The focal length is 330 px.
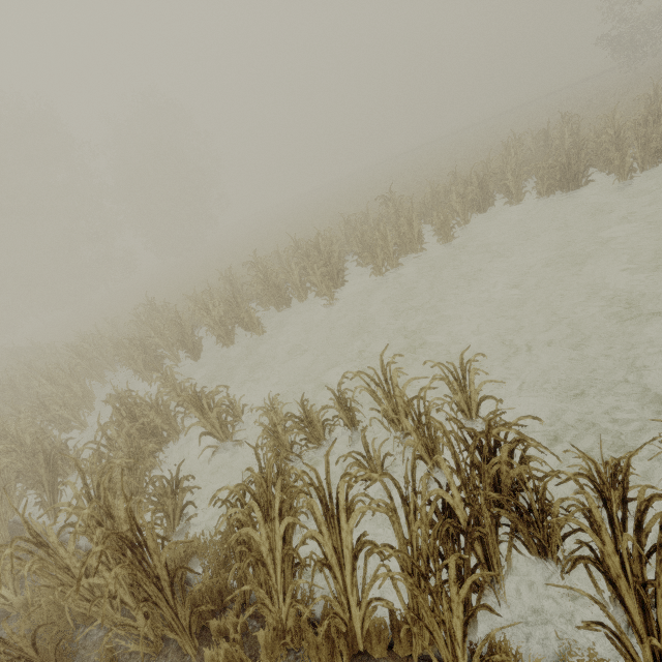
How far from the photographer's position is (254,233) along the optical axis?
32.6 metres

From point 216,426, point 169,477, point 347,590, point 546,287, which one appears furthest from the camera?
point 546,287

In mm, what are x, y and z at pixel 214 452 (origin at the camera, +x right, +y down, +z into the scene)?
(-2229, 2328, 6340)

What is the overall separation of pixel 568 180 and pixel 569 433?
32.1 feet

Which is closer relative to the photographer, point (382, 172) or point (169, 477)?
point (169, 477)

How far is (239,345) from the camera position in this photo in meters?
11.2

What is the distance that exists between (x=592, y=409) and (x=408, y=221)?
7970mm

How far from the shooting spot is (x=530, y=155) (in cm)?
1430

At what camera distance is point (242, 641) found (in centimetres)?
328

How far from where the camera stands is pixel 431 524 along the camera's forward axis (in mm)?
3189

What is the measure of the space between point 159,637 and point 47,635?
1.78 metres

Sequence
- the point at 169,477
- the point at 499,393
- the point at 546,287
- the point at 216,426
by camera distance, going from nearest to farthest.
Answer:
the point at 499,393, the point at 216,426, the point at 169,477, the point at 546,287

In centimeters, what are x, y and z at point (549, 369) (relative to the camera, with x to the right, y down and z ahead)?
(373, 66, 564)

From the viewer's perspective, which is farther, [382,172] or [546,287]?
[382,172]

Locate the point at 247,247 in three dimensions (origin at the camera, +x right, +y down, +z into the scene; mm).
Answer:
(-6505, -6505, 25859)

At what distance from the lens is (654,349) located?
519 centimetres

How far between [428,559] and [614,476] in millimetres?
1760

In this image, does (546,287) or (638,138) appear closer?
(546,287)

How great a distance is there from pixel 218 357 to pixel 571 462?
9623 millimetres
